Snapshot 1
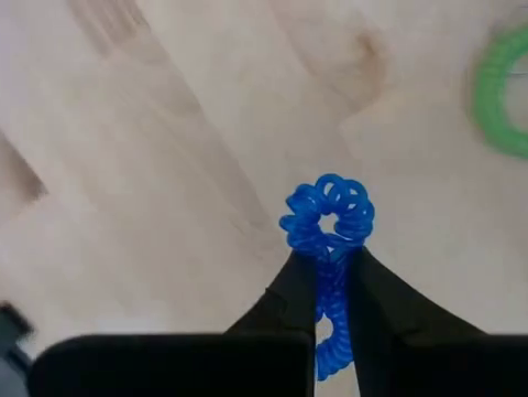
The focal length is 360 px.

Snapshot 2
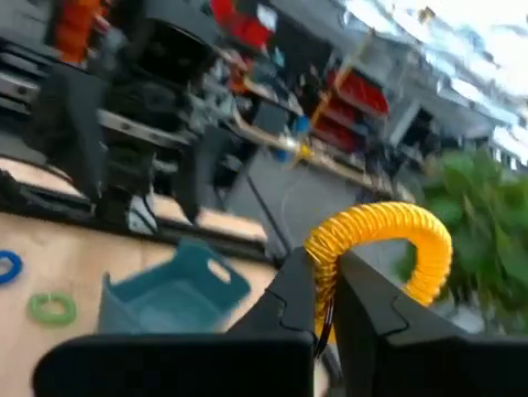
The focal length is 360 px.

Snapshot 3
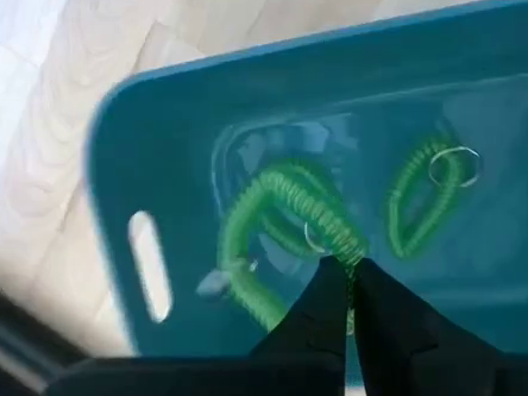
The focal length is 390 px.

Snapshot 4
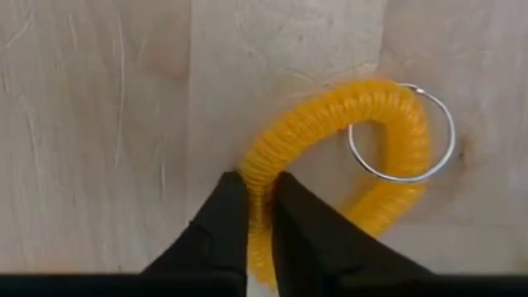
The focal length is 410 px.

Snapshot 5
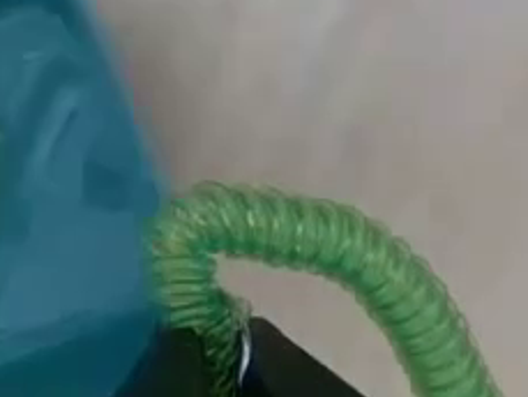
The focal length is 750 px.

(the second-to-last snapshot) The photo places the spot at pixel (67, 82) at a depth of 8.3 centimeters.
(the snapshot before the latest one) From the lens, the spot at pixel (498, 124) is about 10.1 centimeters away.
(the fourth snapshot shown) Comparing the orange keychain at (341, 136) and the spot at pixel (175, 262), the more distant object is the orange keychain at (341, 136).
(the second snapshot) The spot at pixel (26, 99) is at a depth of 22.1 centimeters.
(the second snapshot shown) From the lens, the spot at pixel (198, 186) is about 22.7 centimeters away.
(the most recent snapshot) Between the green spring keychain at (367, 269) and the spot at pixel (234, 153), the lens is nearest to the green spring keychain at (367, 269).
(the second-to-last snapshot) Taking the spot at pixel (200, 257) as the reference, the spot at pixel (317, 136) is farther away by 3.1 centimeters.
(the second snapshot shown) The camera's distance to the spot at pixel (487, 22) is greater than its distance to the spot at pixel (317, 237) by 422.7 centimeters.
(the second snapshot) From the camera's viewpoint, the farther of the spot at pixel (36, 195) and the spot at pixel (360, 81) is the spot at pixel (360, 81).
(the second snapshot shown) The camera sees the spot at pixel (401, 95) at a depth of 492.8 centimeters.
